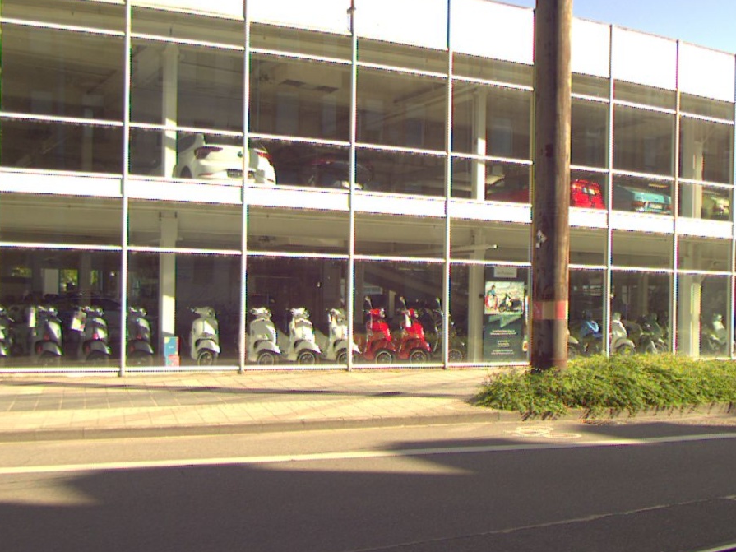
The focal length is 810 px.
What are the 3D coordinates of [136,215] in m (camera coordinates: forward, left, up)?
(14.53, 4.22, 1.06)

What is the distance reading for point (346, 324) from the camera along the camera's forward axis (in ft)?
49.1

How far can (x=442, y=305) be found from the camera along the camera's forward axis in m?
15.8

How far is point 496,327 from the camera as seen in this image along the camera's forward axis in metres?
17.5

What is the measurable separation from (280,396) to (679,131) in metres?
14.3

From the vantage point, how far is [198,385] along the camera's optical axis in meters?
11.5

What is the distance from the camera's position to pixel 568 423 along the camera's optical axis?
9743mm

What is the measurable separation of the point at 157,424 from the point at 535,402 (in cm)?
495

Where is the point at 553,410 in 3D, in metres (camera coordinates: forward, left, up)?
(10.91, -2.46, -1.72)

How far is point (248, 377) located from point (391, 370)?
2.66 m

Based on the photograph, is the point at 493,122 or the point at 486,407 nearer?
the point at 486,407

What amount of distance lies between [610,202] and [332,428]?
10.9 meters

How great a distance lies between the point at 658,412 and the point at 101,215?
9720 millimetres

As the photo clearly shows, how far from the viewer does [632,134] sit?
80.7 feet

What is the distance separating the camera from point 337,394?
10.8 meters

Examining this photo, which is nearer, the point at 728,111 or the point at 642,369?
the point at 642,369

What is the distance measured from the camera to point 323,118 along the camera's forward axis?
74.3 ft

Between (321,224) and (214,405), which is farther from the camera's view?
(321,224)

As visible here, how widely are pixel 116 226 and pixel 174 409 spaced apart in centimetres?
757

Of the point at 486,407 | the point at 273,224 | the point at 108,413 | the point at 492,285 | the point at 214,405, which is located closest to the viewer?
the point at 108,413

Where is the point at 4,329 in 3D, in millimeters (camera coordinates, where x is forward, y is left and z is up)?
(12713, 5839, -831)

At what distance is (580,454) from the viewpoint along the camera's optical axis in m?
7.77

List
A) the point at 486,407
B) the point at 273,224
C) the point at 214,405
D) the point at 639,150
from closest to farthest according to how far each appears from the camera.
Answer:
the point at 214,405 < the point at 486,407 < the point at 273,224 < the point at 639,150
